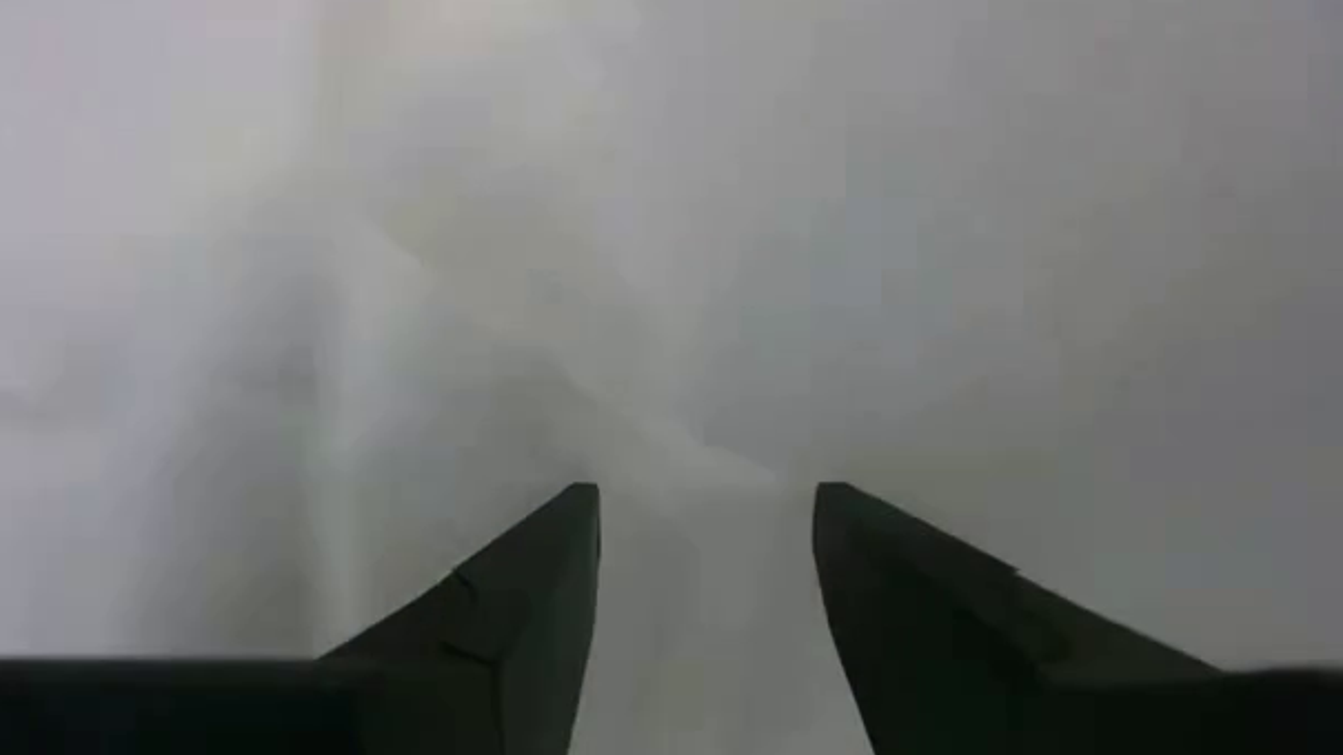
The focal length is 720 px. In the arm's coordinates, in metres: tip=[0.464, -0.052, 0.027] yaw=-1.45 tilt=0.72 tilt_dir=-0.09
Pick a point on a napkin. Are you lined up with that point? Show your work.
Napkin: pixel (655, 274)
Going straight down, the gripper lands at: (680, 529)
Offset right in the picture ≈ -0.006 m
Offset up in the picture ≈ 0.045 m
Picture right, in the arm's axes = (cos(yaw), sin(yaw)) = (cos(-1.45), sin(-1.45)) = (0.121, -0.993)
Picture up, in the arm's axes = (-sin(yaw), cos(yaw)) = (0.993, 0.121)
Move = offset right · picture right + offset up · picture up = -0.006 · (0.121, -0.993) + 0.045 · (0.993, 0.121) = (0.044, 0.011) m
Goal = tip + move = (0.464, -0.052) + (0.044, 0.011) = (0.508, -0.041) m
Length of the move = √(0.044² + 0.011²) = 0.045 m
Lined up (within 0.02 m)? 0.045 ≥ 0.02, so no
